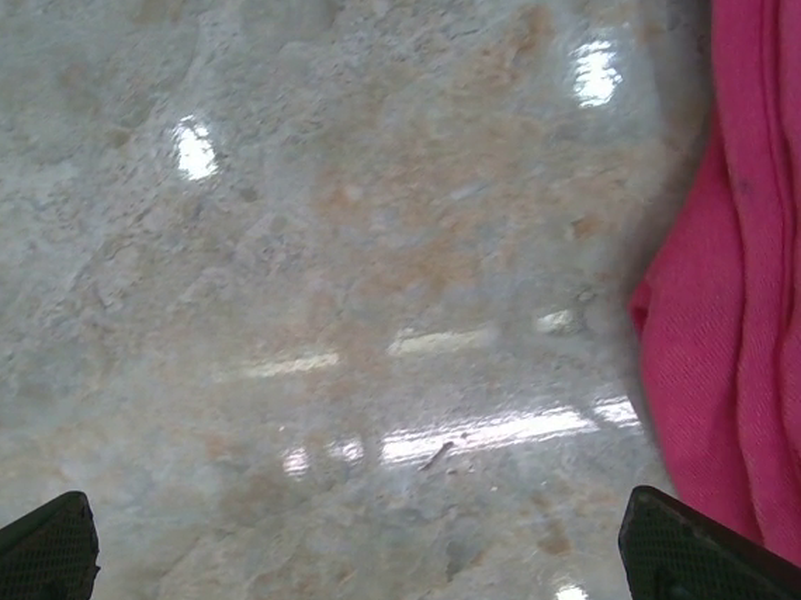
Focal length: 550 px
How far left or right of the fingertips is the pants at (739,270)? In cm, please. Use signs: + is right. 11.7
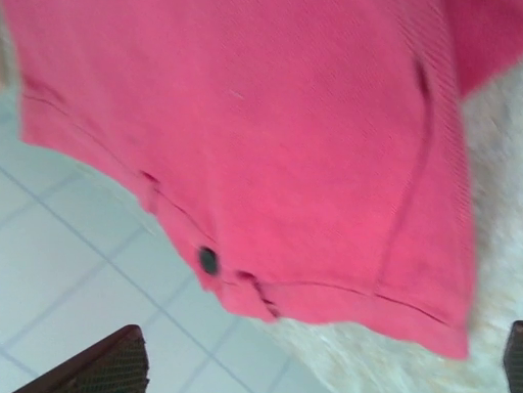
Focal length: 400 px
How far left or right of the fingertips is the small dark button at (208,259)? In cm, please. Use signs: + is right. -8.0
